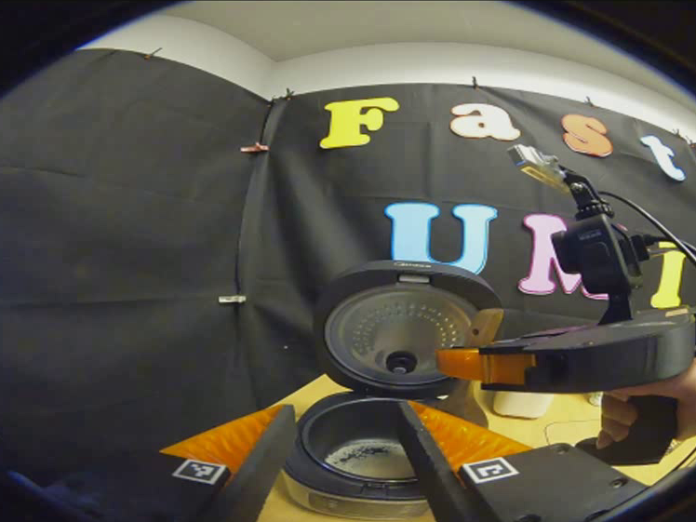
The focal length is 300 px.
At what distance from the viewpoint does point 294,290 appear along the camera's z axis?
1030mm

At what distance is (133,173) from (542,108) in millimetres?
1371

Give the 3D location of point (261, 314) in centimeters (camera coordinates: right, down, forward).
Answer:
(-32.8, 22.2, 106.0)

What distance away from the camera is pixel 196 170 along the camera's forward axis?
2.906 ft

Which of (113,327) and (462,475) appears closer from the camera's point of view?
(462,475)

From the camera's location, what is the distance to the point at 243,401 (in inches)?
42.47

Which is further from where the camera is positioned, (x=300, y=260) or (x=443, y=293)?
(x=300, y=260)

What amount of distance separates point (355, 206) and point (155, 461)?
939 mm

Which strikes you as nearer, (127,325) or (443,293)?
(443,293)

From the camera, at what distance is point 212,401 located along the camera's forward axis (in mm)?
946

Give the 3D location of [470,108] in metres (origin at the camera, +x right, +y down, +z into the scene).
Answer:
(0.429, -0.629, 0.859)

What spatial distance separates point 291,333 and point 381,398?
2.257 feet

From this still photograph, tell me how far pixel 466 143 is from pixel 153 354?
128.3cm

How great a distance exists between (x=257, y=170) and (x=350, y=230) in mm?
478

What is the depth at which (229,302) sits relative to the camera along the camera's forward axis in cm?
103.6

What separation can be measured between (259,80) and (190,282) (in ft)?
3.681

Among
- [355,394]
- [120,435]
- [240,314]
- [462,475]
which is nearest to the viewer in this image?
[462,475]

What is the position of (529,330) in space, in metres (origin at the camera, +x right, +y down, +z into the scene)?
(0.545, 0.220, 0.740)

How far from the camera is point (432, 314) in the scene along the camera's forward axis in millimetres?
340

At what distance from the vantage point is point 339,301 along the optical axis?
13.49 inches

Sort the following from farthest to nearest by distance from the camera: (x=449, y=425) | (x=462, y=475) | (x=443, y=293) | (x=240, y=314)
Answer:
(x=240, y=314) → (x=443, y=293) → (x=449, y=425) → (x=462, y=475)

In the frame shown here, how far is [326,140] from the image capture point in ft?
3.307

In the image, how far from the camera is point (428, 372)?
383 mm
